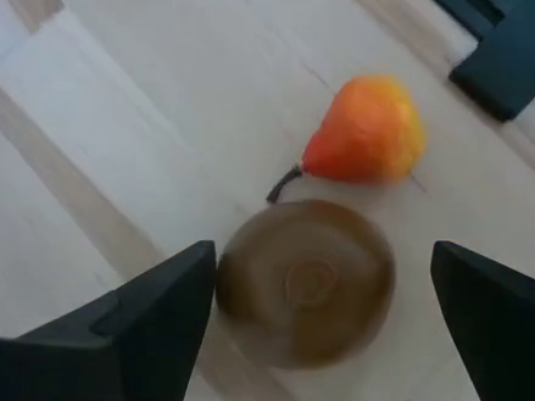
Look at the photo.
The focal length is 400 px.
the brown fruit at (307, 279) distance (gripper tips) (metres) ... 0.014
